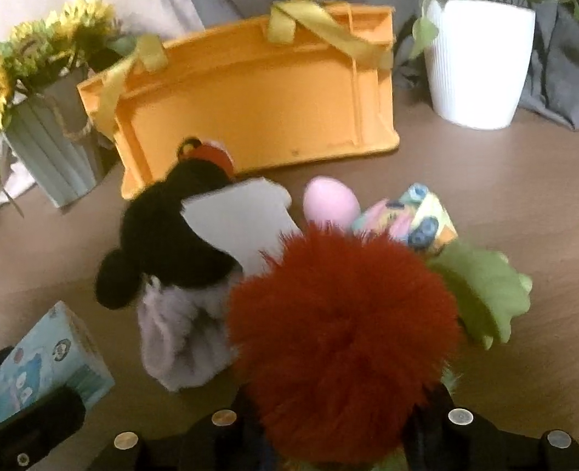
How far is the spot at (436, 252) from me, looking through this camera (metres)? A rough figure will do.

Approximately 0.17 m.

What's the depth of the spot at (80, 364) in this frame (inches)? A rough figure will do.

Looks like 4 in.

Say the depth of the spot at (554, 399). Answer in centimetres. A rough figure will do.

I'd estimate 11 cm.

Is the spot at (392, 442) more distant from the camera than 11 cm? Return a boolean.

false

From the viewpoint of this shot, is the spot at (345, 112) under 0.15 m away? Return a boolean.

false

